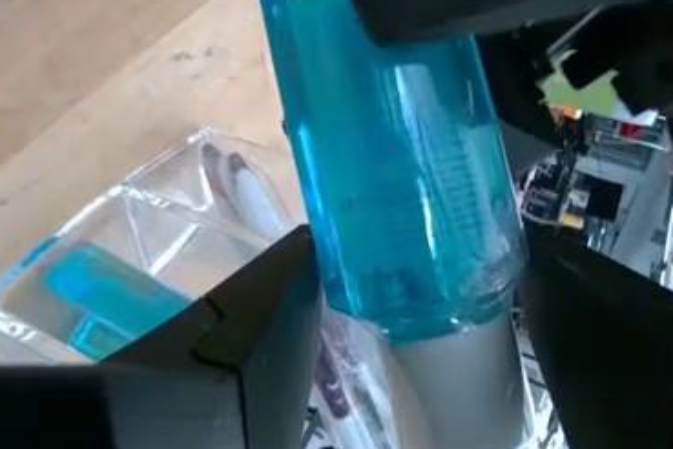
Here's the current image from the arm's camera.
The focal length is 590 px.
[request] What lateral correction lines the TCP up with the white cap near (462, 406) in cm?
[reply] 0.5 cm right
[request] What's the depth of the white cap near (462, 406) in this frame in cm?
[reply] ~9.0 cm
